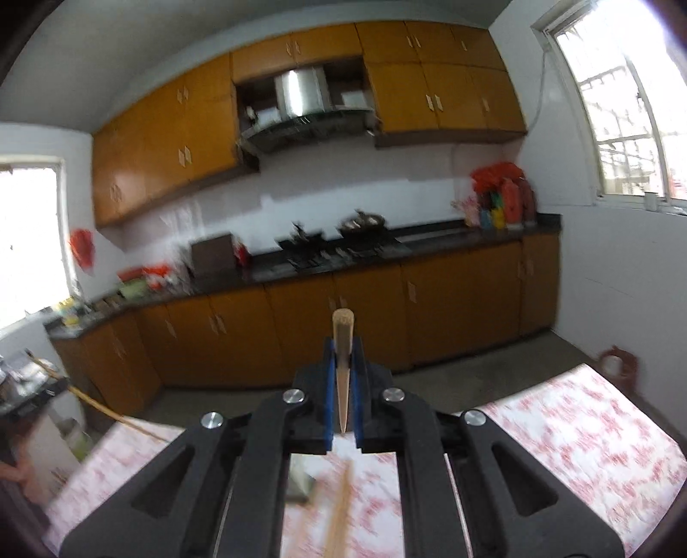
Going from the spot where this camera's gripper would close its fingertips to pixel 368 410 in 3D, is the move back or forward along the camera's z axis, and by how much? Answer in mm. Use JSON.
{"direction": "back", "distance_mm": 54}

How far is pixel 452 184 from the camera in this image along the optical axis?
1771mm

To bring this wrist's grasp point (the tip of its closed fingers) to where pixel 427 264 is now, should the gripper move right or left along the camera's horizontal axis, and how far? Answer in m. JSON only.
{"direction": "right", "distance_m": 0.450}

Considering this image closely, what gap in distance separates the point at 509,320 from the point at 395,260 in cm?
87.1

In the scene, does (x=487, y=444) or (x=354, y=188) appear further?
(x=354, y=188)

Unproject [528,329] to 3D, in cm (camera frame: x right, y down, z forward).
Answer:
(125.8, 33.0, 143.8)

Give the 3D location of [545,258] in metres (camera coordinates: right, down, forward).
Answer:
(1.299, -0.141, 1.319)

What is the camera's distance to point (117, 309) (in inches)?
52.75

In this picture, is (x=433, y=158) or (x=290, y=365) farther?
(x=433, y=158)

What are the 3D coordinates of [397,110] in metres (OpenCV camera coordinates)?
(0.334, -1.035, 1.341)

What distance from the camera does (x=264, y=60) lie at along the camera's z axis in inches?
49.26

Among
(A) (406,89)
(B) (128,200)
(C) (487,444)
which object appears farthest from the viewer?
(B) (128,200)

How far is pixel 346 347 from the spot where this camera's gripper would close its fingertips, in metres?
0.024

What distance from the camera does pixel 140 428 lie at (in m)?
0.441

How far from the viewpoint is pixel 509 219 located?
149.2cm

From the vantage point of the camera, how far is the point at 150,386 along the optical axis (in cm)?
145.8

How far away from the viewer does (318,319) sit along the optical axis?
144.3 centimetres

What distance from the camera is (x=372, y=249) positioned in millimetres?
1570

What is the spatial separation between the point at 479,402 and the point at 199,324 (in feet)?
5.494

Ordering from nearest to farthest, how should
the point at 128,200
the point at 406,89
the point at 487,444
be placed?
the point at 487,444 < the point at 406,89 < the point at 128,200

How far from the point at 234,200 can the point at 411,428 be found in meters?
2.077

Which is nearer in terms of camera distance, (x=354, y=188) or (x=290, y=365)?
(x=290, y=365)

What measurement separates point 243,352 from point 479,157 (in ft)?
7.221

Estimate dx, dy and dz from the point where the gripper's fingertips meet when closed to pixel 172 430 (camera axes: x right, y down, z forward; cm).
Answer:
(-39.7, 31.4, 31.8)

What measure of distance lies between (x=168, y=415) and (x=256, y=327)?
945 millimetres

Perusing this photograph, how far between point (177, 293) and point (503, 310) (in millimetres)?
2101

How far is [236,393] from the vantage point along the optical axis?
1584mm
